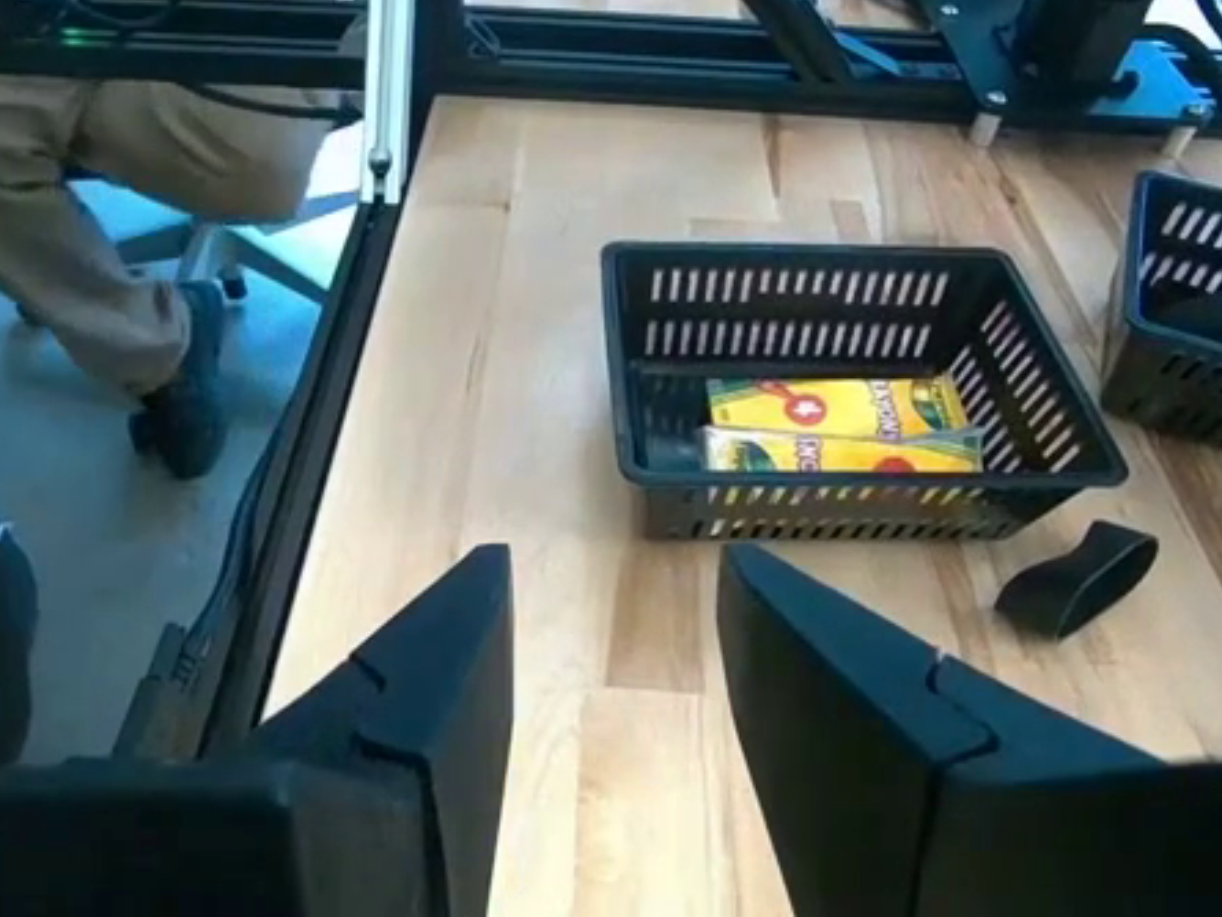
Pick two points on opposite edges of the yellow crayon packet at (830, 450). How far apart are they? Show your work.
Actual size ≈ 9.2 cm
Edge pixels: (704, 448), (978, 453)
Size in pixels = √((978 - 704)² + (453 - 448)²) = 274 px
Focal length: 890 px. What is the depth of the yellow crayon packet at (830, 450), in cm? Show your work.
Depth = focal length · actual size / size in pixels = 890 · 9.2 / 274 = 29.9 cm
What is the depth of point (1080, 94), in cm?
48.5
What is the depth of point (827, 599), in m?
0.087
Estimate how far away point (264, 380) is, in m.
1.488
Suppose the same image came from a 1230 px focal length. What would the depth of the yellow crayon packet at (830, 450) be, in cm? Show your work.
Depth = focal length · actual size / size in pixels = 1230 · 9.2 / 274 = 41.3 cm
